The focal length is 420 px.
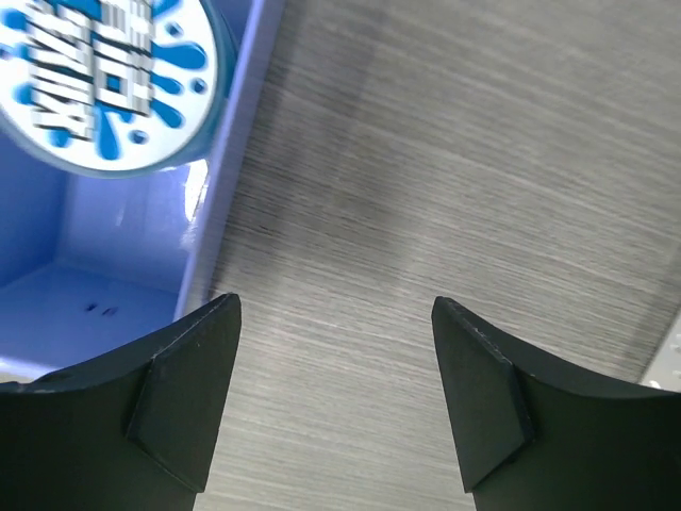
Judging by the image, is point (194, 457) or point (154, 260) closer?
point (194, 457)

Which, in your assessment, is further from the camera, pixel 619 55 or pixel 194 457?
pixel 619 55

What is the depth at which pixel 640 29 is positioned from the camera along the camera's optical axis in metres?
0.182

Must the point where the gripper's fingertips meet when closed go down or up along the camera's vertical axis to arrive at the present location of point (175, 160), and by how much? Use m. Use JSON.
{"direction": "up", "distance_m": 0.045}

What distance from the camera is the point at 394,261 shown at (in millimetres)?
203

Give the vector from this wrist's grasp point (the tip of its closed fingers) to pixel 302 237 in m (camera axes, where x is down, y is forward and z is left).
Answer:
(-0.026, 0.048, 0.016)

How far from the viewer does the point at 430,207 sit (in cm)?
19.7

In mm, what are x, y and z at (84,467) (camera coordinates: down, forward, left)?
(33, 63, 40)

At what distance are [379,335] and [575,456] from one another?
0.154 m

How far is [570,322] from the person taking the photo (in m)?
0.218

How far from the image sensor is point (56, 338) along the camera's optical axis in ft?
0.461

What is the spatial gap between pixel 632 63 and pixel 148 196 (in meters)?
0.225

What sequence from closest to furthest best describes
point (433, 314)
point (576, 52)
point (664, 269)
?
point (433, 314)
point (576, 52)
point (664, 269)

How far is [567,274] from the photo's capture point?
0.691ft

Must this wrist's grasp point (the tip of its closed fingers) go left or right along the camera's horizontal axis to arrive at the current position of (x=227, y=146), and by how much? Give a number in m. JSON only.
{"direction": "left", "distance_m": 0.031}

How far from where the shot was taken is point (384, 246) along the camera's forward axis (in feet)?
0.659

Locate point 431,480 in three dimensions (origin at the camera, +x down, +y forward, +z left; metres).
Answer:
(0.131, 0.241, -0.052)

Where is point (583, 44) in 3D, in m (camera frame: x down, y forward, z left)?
(-0.093, 0.182, -0.107)

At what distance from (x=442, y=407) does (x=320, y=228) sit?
0.393 ft

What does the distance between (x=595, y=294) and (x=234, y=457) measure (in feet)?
0.694

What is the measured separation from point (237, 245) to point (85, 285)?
6.6 cm

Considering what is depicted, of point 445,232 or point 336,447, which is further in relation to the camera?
point 336,447

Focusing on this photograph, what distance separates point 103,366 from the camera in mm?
82

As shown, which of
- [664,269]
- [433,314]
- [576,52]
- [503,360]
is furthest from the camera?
[664,269]

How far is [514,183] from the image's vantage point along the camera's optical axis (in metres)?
0.196

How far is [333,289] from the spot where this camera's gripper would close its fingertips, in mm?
56

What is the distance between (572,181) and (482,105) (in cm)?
5.8
